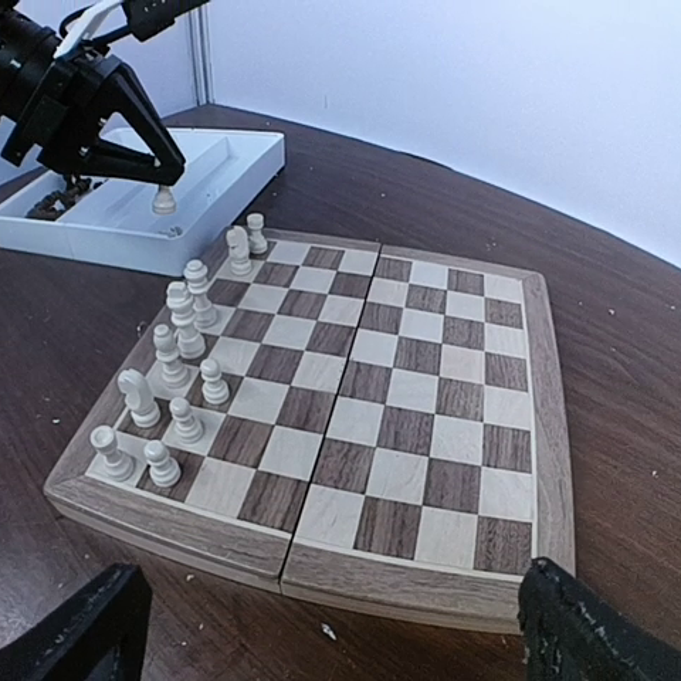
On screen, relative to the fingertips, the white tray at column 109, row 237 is higher.
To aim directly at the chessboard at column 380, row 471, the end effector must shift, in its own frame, down.
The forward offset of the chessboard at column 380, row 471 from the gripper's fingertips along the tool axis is 13.5 cm.
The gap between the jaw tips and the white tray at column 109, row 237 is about 39.5 cm.
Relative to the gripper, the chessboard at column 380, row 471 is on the right.
